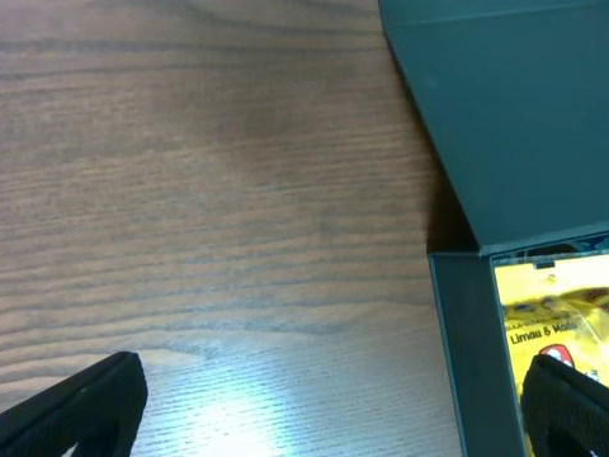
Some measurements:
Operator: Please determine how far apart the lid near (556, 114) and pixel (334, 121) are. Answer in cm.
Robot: 14.3cm
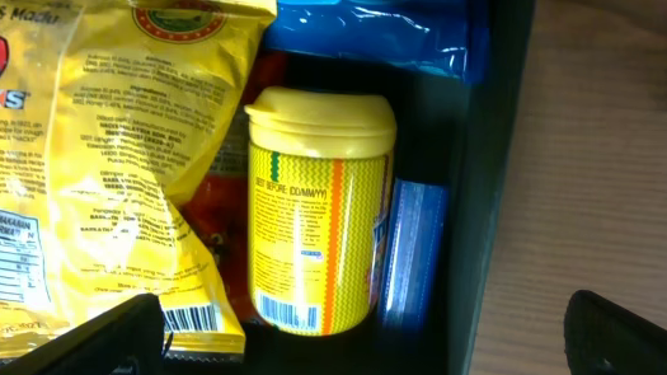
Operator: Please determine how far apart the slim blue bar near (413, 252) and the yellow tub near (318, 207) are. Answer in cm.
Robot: 4.4cm
